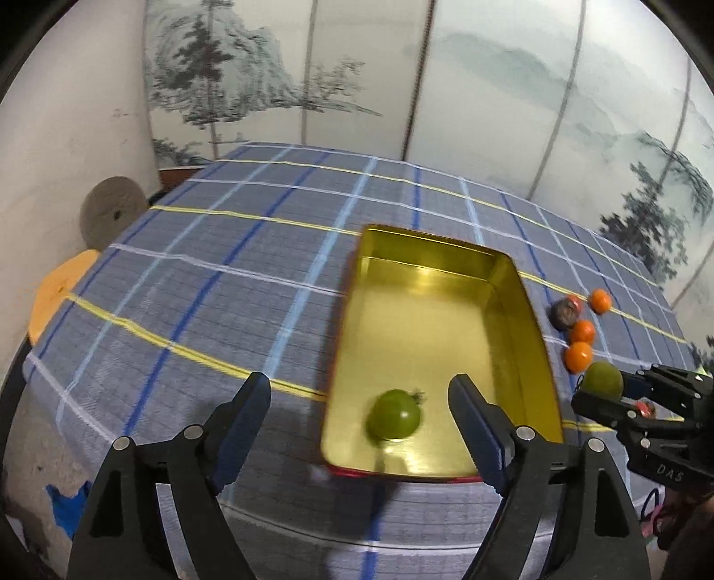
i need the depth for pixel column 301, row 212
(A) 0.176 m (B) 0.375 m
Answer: B
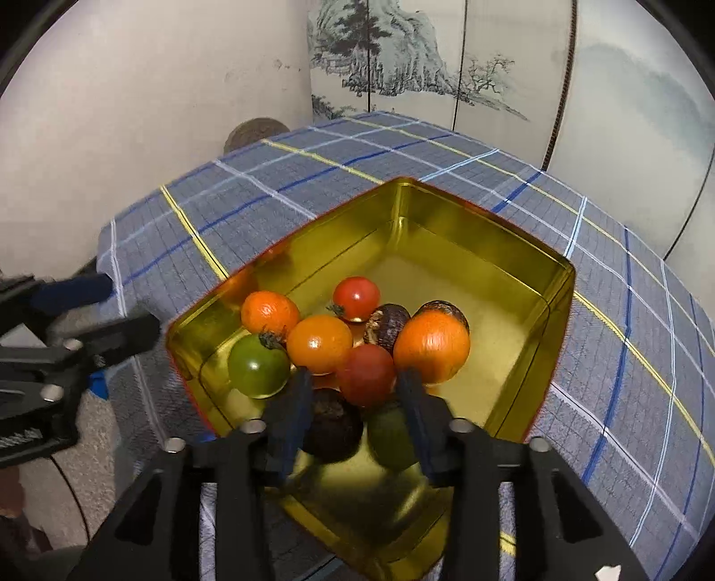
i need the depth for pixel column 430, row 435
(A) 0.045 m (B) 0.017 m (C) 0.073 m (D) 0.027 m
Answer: C
